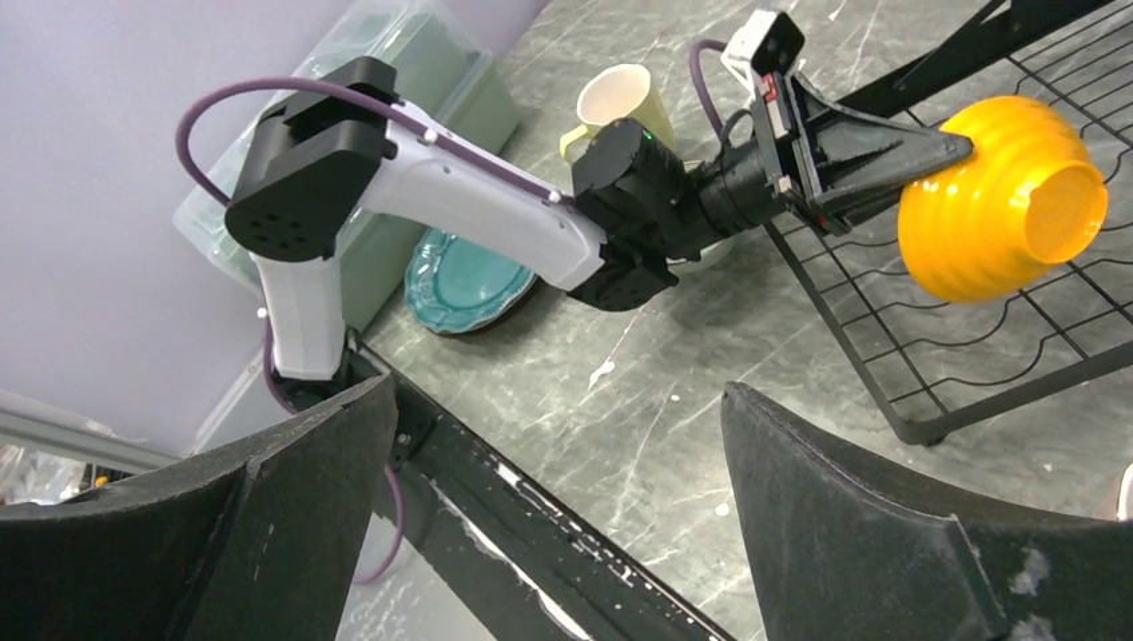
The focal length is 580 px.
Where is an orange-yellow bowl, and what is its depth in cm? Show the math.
Position in the image: (1001, 217)
Edges: (946, 121), (1037, 278)
Apparent size = sqrt((1037 - 946)**2 + (278 - 121)**2) = 181 px
True size ~ 10.3 cm
Distance from the camera = focal length * true size / apparent size = 580 * 10.3 / 181 = 33.0 cm
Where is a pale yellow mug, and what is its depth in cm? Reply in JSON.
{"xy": [619, 94], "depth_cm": 60.8}
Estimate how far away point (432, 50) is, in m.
0.70
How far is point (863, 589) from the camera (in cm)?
7.4
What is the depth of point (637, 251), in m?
0.44
